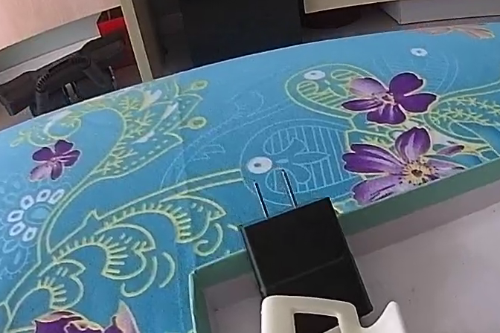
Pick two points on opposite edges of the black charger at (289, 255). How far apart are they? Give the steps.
Physical size ~ 3.8 cm
Edge pixels: (253, 269), (344, 234)
Size in pixels = sqrt((344 - 253)**2 + (269 - 234)**2) = 97 px
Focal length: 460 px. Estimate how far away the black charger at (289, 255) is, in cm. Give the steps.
Distance from the camera = focal length * physical size / size in pixels = 460 * 3.8 / 97 = 18.0 cm
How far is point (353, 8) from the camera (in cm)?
137.0
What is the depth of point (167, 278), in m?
0.230
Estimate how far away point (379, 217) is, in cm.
21.6
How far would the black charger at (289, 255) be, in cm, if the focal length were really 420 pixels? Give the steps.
Distance from the camera = focal length * physical size / size in pixels = 420 * 3.8 / 97 = 16.5 cm
